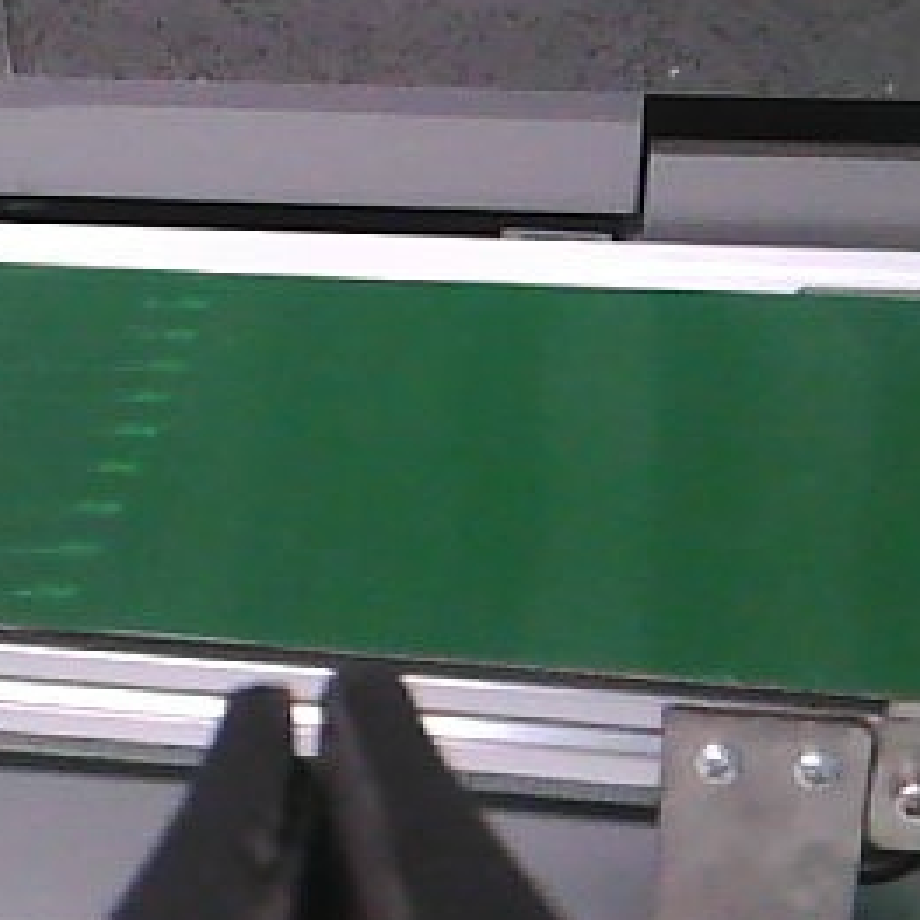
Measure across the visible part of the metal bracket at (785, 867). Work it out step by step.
True size ~ 3.3 cm
Endpoints: (661, 858), (856, 873)
Size in the image = sqrt((856 - 661)**2 + (873 - 858)**2) = 196 px
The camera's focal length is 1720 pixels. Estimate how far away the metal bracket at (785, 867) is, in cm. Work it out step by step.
Depth = focal length * true size / size in the image = 1720 * 3.3 / 196 = 29.0 cm
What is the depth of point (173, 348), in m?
0.406
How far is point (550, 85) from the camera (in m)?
0.589
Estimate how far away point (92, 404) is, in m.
0.384
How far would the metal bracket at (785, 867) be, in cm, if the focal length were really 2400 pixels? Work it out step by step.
Depth = focal length * true size / size in the image = 2400 * 3.3 / 196 = 40.4 cm
